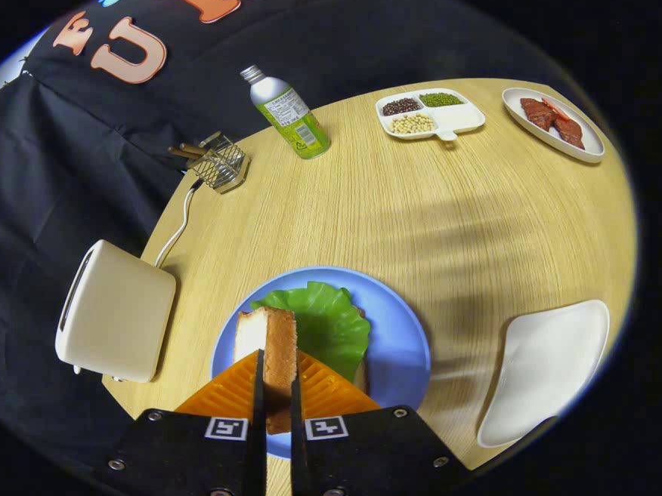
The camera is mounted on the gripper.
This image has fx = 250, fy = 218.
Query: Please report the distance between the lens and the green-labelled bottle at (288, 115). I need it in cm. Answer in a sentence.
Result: The green-labelled bottle at (288, 115) appears at a camera distance of 30.5 cm.
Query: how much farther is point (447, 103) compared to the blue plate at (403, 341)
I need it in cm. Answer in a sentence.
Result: Depth-wise, point (447, 103) exceeds the blue plate at (403, 341) by 12.2 cm.
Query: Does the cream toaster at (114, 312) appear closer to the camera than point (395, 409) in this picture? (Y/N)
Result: N
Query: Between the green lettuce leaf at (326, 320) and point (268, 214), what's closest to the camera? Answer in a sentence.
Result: Checking the green lettuce leaf at (326, 320) against point (268, 214), the one with less depth is the green lettuce leaf at (326, 320).
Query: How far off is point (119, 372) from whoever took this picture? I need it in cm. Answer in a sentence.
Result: The camera is separated from point (119, 372) by 21.0 cm.
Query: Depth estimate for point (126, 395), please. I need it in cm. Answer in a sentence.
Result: From the viewpoint of this photo, point (126, 395) is 26.5 cm away.
